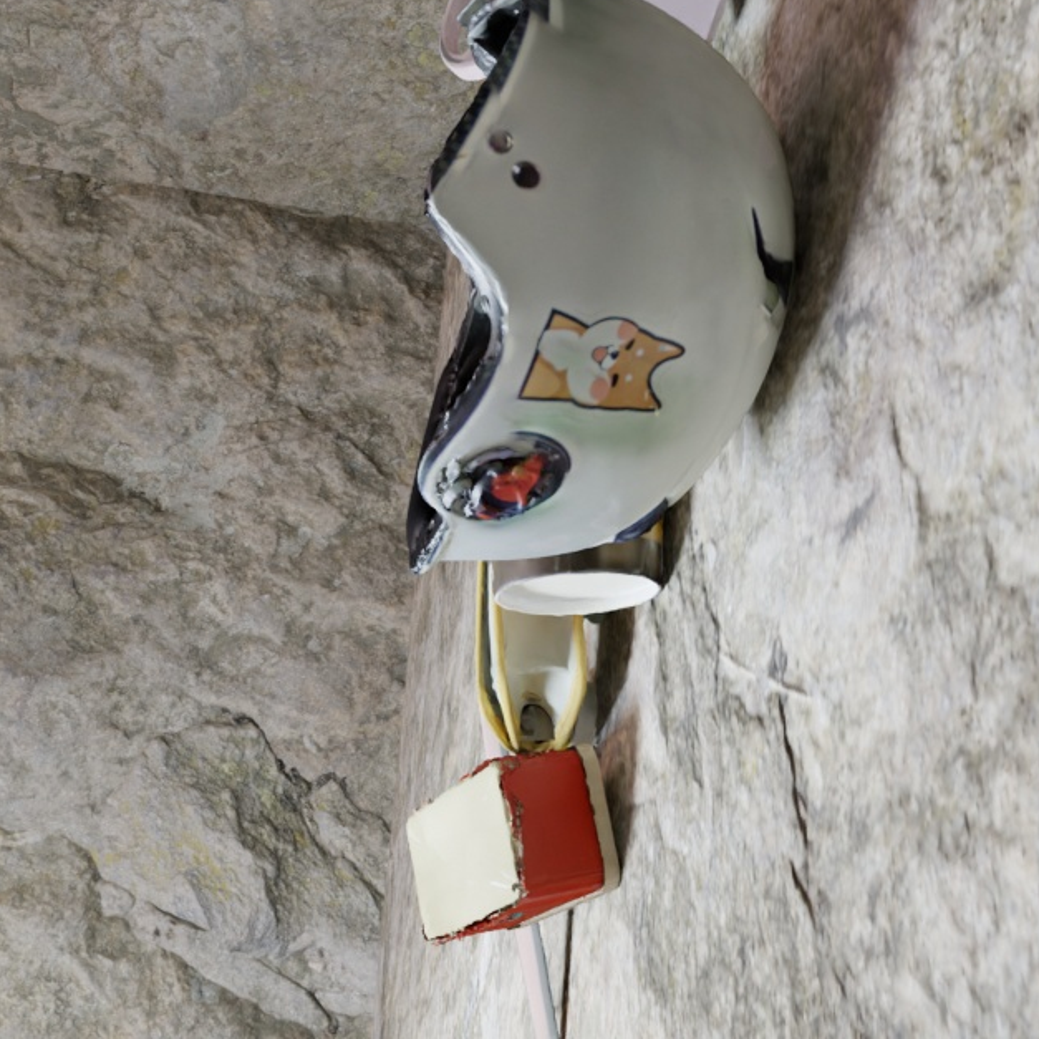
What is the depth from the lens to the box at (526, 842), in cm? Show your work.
Edge pixels: (411, 863), (611, 822)
Actual size across the line of sight: about 12.1 cm
Apparent size = sqrt((611 - 411)^2 + (863 - 822)^2) = 204 px
Focal length: about 1520 px
Distance = focal length * actual size / apparent size = 1520 * 12.1 / 204 = 90.2 cm
